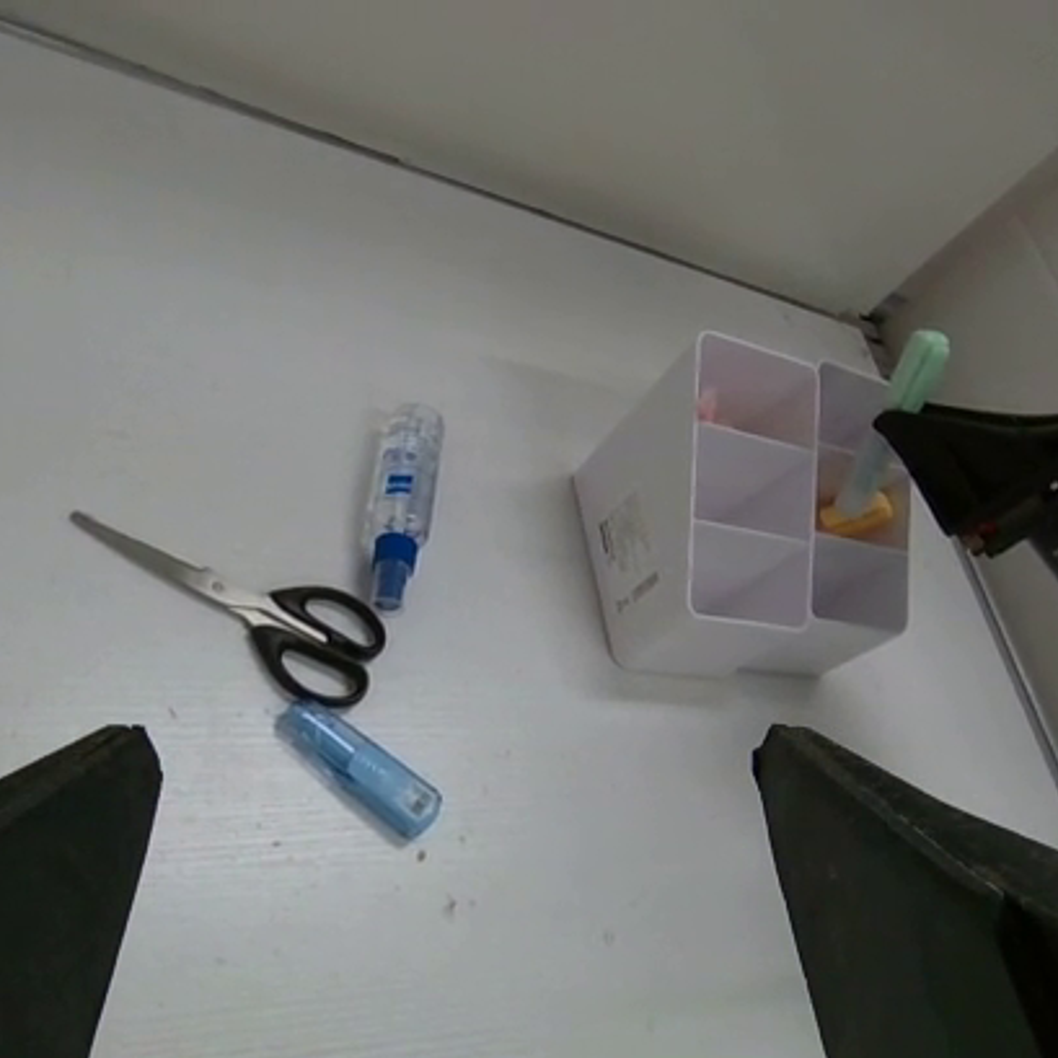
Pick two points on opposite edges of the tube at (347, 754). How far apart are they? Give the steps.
True size ≈ 8.5 cm
Opposite edges: (292, 705), (430, 826)
Size in the image = √((430 - 292)² + (826 - 705)²) = 184 px
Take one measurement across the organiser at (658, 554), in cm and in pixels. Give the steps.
True size ≈ 19.4 cm
Opposite edges: (742, 340), (742, 671)
Size in the image = 671 - 340 = 331 px
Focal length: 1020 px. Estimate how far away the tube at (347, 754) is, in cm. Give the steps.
Depth = focal length · true size / size in the image = 1020 · 8.5 / 184 = 47.1 cm
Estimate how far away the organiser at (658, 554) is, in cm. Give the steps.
Depth = focal length · true size / size in the image = 1020 · 19.4 / 331 = 59.8 cm
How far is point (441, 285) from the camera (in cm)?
67.2
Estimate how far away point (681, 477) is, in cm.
55.2
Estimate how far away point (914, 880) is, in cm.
9.7
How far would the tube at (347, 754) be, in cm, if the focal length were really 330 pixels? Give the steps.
Depth = focal length · true size / size in the image = 330 · 8.5 / 184 = 15.2 cm
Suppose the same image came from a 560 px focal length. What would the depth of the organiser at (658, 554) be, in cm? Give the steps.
Depth = focal length · true size / size in the image = 560 · 19.4 / 331 = 32.8 cm
